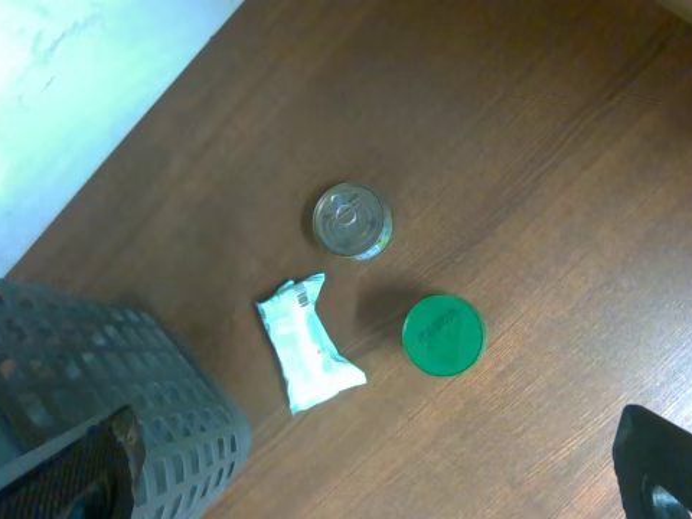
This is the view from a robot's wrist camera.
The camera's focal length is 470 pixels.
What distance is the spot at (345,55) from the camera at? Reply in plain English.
The spot at (345,55) sits about 53.0 cm away.
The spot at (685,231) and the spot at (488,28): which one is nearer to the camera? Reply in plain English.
the spot at (685,231)
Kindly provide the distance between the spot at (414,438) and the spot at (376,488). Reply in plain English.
Just about 6.1 cm.
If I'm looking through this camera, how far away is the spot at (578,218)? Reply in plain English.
About 42.4 cm from the camera.
